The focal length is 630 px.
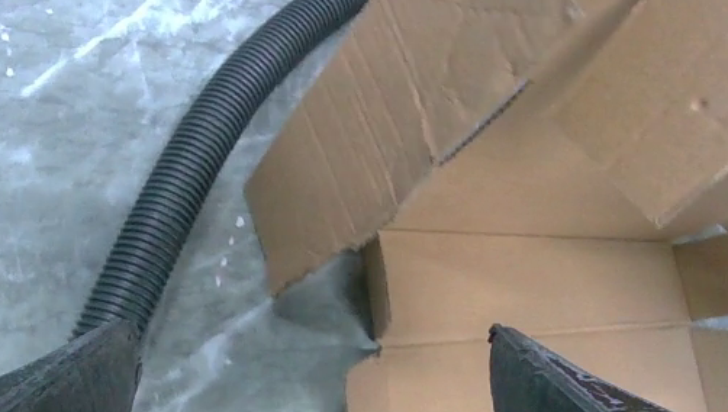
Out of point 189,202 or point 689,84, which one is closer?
point 689,84

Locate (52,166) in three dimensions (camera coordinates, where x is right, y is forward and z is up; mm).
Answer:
(-125, 248, 16)

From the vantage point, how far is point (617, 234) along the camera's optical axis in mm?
402

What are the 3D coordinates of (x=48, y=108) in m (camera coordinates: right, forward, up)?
(-0.130, 0.254, 0.040)

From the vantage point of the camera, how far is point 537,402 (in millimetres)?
112

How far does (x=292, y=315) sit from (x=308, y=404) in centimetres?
4.0

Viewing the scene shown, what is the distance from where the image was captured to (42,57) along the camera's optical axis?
26.0 cm

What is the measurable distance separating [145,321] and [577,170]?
0.194 meters

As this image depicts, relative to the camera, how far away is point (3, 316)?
0.220 metres

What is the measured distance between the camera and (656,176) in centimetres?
17.4

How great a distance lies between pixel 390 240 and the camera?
0.320m

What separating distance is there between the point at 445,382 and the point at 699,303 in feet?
0.720

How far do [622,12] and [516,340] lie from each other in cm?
9.8

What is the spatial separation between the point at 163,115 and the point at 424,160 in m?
0.144

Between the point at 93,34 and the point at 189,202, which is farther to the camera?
the point at 93,34

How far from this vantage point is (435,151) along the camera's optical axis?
184mm

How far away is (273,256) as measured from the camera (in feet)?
0.892

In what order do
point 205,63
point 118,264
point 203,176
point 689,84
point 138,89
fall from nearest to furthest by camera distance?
point 689,84
point 118,264
point 203,176
point 138,89
point 205,63

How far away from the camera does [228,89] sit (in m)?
0.276

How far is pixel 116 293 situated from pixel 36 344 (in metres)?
0.036

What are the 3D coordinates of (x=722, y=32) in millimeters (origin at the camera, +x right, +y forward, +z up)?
(88, 162, 42)

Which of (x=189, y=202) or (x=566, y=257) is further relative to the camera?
(x=566, y=257)

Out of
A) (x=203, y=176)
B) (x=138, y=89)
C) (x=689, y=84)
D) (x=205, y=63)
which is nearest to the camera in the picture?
(x=689, y=84)
